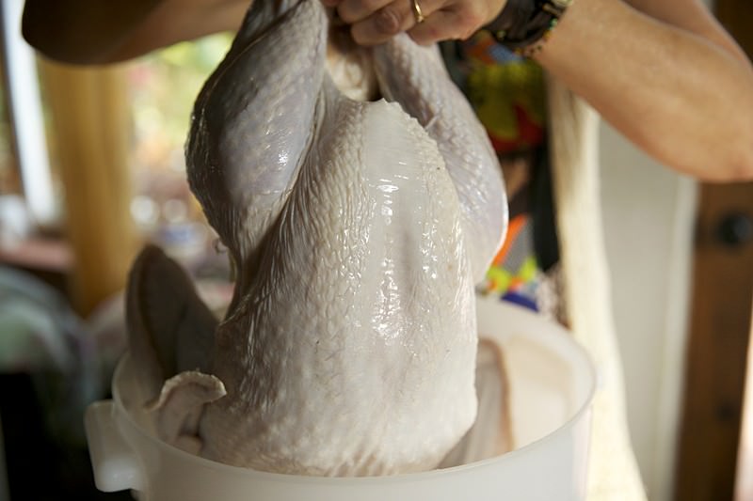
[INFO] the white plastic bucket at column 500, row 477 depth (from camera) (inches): 30.0
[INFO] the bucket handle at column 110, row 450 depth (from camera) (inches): 32.0
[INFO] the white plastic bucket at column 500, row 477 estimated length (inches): 14.1
